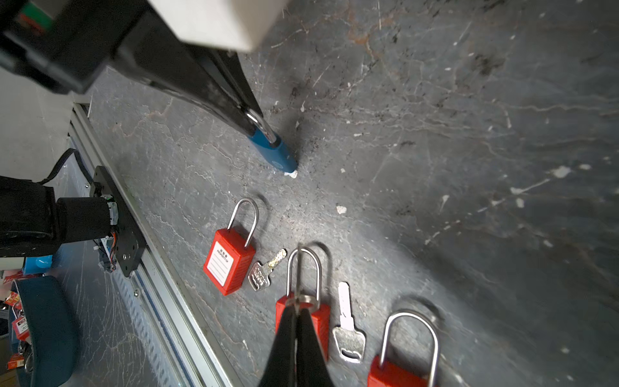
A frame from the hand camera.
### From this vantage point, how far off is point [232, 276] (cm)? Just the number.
19.8

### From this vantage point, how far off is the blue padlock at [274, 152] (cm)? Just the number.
15.7

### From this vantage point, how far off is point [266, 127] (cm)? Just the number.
14.2

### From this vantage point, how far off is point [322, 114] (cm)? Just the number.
17.2

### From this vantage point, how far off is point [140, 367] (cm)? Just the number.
32.1

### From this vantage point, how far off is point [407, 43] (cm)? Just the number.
14.0

